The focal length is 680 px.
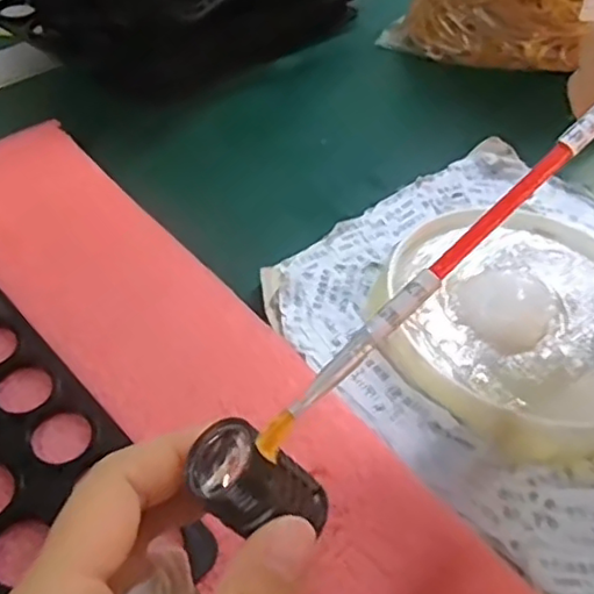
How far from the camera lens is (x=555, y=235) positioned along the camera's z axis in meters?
0.34

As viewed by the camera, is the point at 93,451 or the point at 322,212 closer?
the point at 93,451

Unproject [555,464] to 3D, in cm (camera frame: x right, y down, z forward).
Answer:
(9.7, 6.3, 27.8)

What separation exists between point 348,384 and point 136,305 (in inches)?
3.77

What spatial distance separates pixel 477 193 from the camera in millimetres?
379

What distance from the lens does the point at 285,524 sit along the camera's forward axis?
0.560 ft

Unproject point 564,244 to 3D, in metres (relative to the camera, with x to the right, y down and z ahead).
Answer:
(0.127, -0.026, 0.342)

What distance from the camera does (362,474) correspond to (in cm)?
25.7

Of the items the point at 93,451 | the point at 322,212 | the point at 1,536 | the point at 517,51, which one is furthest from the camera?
the point at 517,51

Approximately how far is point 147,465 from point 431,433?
0.14m

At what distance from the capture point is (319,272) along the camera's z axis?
33.0 centimetres

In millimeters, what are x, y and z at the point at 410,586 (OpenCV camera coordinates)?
(36, 93, 234)

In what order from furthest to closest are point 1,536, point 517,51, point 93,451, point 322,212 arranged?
point 517,51 → point 322,212 → point 93,451 → point 1,536

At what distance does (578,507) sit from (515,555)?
3.3 cm

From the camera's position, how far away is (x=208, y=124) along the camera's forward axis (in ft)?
1.31

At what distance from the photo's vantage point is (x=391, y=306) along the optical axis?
182mm

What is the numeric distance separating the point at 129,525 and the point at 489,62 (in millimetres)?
399

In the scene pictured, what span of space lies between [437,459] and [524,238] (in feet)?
0.42

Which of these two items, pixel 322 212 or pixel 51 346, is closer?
pixel 51 346

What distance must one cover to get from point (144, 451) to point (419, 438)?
13.4 cm

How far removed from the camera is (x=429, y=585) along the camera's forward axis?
0.23m

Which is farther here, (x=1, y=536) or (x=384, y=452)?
(x=384, y=452)

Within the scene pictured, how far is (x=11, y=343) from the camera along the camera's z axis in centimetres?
27.2
